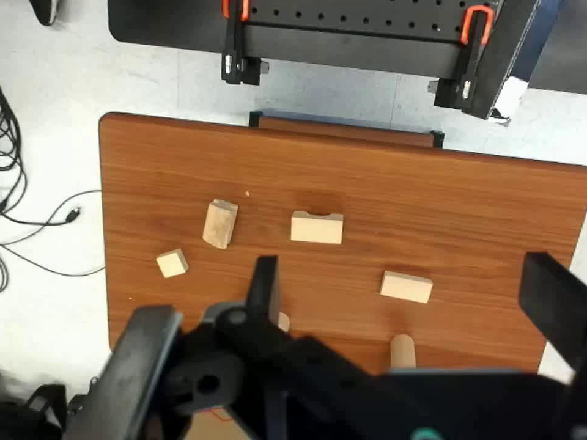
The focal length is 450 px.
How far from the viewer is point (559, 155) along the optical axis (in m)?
1.218

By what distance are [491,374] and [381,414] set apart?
3.5 cm

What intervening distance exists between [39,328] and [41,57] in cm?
90.4

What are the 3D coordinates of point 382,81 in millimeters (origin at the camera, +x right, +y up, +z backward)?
(246, 382, -1222)

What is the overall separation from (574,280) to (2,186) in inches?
65.66

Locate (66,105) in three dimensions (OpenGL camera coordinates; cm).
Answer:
(-65.5, 33.4, -136.1)

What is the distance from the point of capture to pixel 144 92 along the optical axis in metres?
1.320

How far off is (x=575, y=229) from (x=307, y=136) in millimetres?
340

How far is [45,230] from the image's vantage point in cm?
149.7

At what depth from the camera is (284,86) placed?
49.74 inches

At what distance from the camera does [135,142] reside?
1.849ft

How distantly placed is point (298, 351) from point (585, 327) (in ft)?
0.275

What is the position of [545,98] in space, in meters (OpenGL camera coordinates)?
(0.686, 0.333, -1.175)

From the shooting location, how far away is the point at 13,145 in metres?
1.418

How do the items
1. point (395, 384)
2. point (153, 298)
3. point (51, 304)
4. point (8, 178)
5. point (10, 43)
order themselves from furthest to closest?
point (51, 304) > point (8, 178) > point (10, 43) > point (153, 298) > point (395, 384)

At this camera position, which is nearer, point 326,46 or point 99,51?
point 326,46

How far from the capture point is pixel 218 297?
0.619 meters

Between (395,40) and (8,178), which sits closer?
(395,40)

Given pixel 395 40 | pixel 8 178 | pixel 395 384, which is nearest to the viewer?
pixel 395 384

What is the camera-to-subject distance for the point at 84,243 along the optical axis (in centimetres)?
149.3

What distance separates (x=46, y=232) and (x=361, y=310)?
1.266 meters

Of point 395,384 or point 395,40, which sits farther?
point 395,40

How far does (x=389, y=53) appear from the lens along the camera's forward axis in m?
0.509
